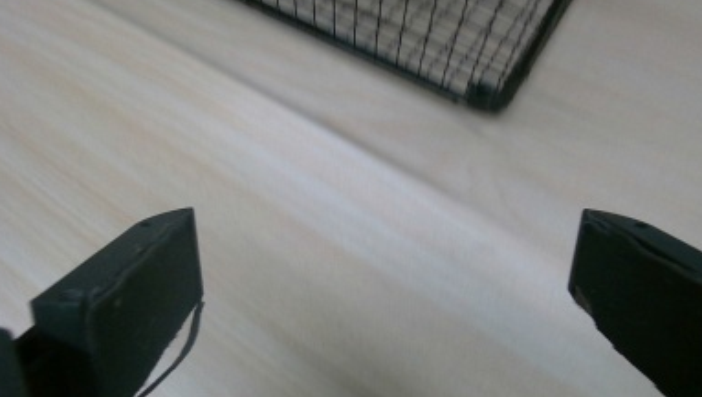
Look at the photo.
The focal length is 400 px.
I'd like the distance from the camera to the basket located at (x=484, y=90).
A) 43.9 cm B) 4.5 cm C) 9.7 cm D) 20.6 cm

D

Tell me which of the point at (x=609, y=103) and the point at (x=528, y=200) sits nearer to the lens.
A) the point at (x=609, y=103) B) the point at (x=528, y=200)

B

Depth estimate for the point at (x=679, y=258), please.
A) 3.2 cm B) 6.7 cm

B

